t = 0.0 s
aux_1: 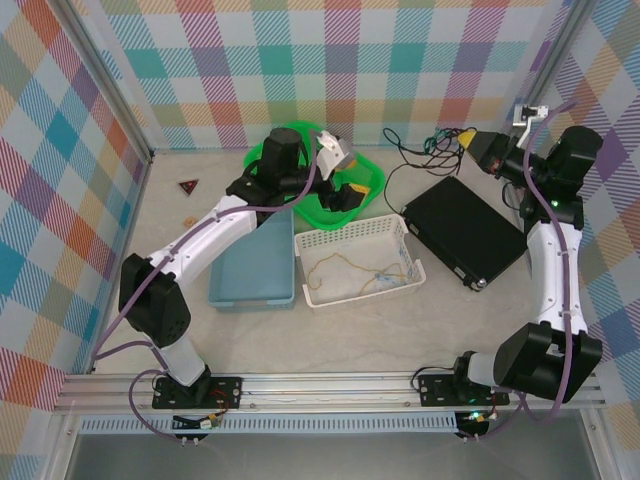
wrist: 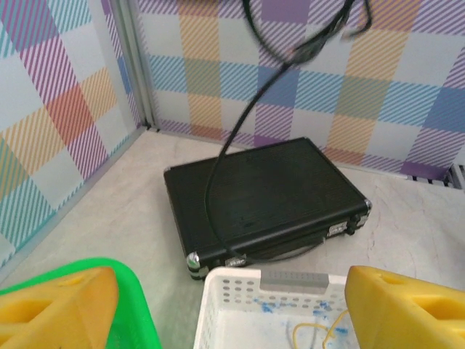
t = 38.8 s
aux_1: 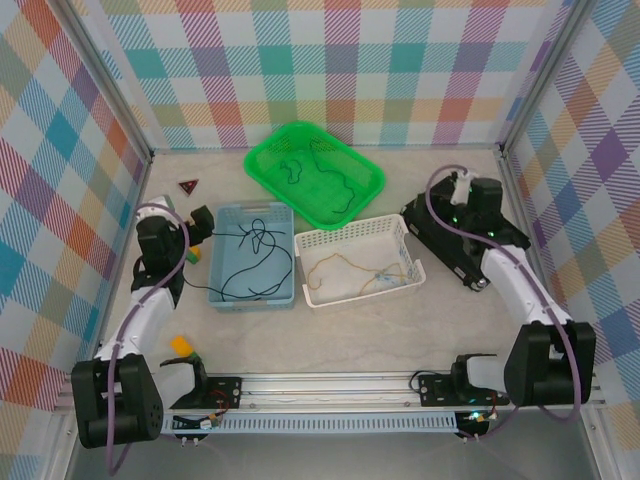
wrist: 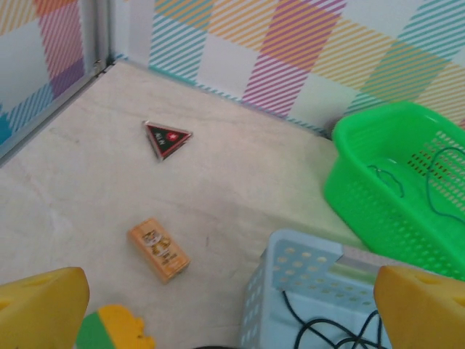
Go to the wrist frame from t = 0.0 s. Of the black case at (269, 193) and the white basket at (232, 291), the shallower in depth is the white basket.
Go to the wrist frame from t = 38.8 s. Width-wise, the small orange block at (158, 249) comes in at 0.028 meters.
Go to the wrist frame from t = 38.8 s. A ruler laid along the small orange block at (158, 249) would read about 0.060 meters.
